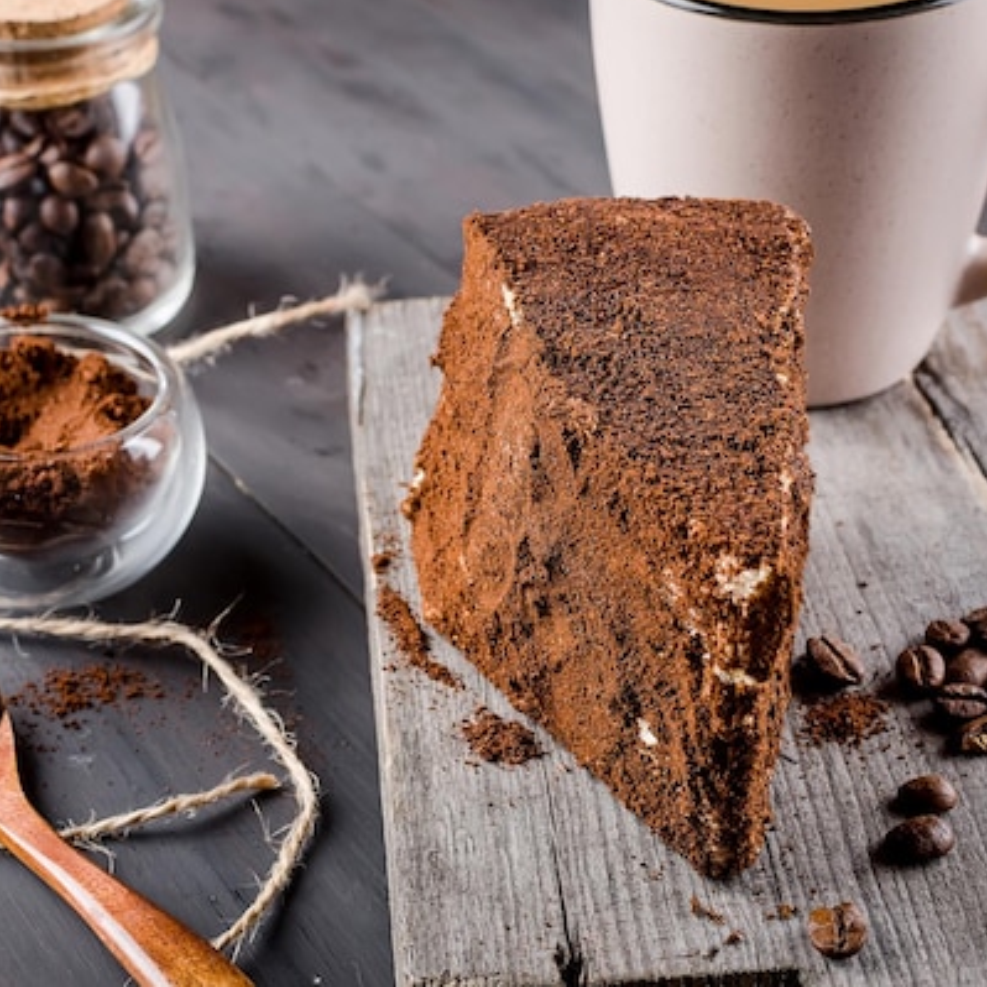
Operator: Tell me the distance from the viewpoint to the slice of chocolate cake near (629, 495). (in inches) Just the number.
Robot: 19.3
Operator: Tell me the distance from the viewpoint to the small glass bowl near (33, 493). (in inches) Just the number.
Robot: 22.2
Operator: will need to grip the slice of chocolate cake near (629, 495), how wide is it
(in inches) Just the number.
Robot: 2.7
